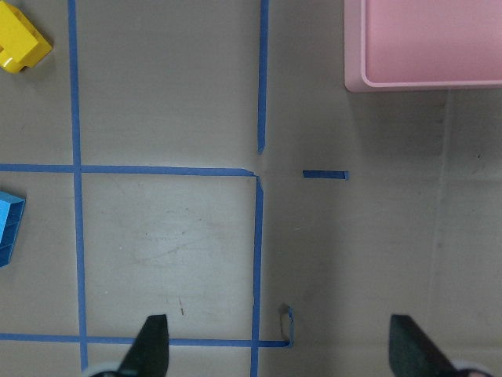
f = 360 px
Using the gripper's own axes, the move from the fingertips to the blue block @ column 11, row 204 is 12.5 inches left, 0.2 inches up and 11.6 inches forward.
